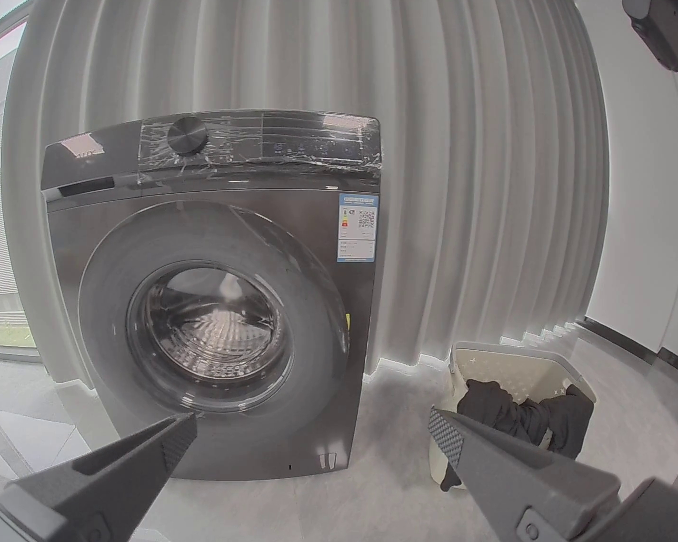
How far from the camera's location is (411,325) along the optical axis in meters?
1.06

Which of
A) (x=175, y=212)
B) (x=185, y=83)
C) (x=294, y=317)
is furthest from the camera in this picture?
(x=185, y=83)

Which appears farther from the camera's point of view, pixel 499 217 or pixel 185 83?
pixel 499 217

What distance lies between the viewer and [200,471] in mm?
452

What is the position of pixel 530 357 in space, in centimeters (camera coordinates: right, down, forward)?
(58.0, 24.2, 62.1)

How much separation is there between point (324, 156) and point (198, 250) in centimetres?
23.0

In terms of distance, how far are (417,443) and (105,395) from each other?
0.89m

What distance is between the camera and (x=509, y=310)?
120.8 centimetres

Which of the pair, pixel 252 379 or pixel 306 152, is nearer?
pixel 306 152

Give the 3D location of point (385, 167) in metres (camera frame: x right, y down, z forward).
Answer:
(0.164, -0.352, 0.818)

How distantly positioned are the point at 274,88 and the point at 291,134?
0.53 m

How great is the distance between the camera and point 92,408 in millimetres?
580

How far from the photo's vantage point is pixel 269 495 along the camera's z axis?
473 mm

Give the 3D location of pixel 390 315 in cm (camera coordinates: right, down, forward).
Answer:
(22.7, 19.2, 106.5)

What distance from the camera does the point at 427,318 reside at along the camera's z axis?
1028 mm

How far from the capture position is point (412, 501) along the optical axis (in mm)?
486

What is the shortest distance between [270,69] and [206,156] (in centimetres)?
59.7

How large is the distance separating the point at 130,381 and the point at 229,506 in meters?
0.42

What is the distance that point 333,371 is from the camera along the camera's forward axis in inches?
15.97

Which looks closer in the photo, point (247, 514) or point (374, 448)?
point (247, 514)

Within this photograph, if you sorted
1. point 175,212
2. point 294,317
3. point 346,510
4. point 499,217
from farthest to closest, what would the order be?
point 499,217
point 346,510
point 294,317
point 175,212

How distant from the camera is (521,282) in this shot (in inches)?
49.48

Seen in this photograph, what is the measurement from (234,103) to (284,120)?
1.900 feet
